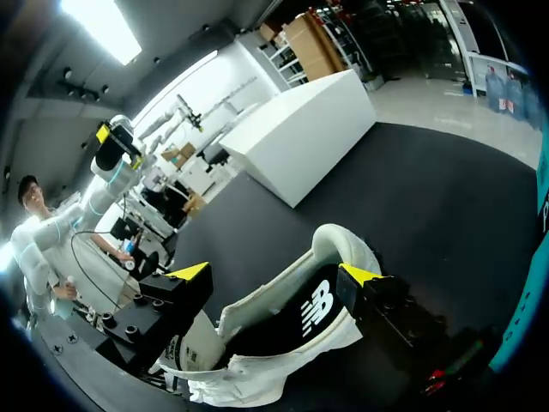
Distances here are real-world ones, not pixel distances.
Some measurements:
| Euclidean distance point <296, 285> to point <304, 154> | 0.2 meters |
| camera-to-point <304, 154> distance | 0.3 meters |
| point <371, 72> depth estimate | 2.3 meters |
